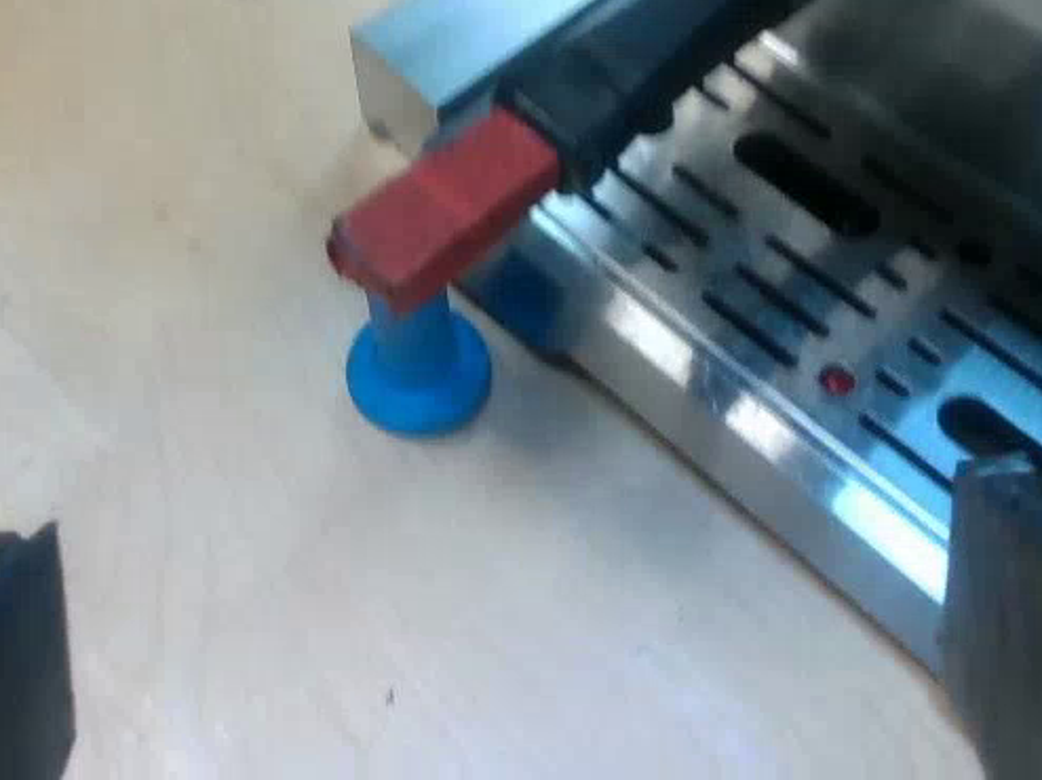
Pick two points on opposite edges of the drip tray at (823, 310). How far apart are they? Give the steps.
Real size ≈ 13.2 cm
Opposite edges: (724, 488), (973, 180)
Size in pixels = √((973 − 724)² + (488 − 180)²) = 396 px
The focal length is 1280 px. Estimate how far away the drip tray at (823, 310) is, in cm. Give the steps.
Depth = focal length × real size ÷ size in pixels = 1280 × 13.2 ÷ 396 = 42.7 cm
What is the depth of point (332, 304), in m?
0.48
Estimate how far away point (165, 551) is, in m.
0.43
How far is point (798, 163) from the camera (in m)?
0.44
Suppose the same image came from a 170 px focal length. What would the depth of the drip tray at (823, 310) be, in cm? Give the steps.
Depth = focal length × real size ÷ size in pixels = 170 × 13.2 ÷ 396 = 5.7 cm
